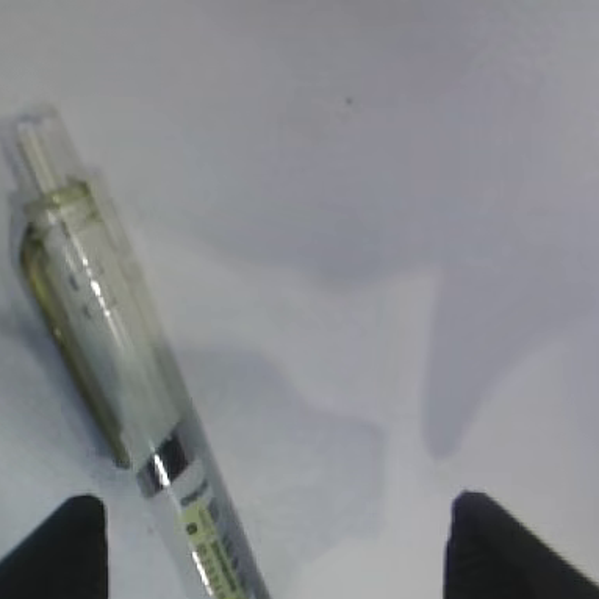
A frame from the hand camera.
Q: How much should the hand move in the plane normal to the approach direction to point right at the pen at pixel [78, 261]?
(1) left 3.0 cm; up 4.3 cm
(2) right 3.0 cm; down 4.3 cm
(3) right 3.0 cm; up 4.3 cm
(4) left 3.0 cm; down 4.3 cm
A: (1)
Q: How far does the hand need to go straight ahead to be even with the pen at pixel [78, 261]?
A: 1.3 cm
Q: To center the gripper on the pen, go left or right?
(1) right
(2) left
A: (2)
